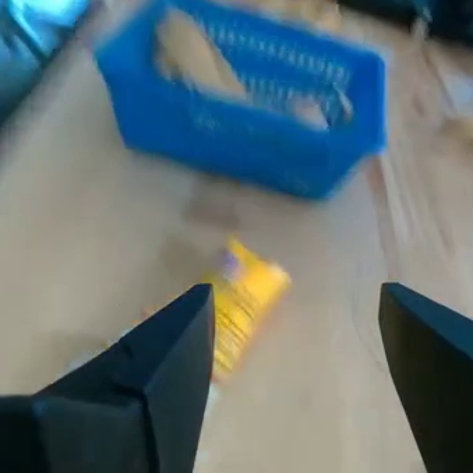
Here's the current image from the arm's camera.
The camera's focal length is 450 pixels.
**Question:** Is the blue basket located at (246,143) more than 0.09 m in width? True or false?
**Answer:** true

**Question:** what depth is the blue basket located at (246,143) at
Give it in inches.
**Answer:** 9.5 in

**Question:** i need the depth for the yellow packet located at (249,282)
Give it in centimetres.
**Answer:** 19.4 cm

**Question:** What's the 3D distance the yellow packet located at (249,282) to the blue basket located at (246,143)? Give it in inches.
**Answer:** 3.2 in

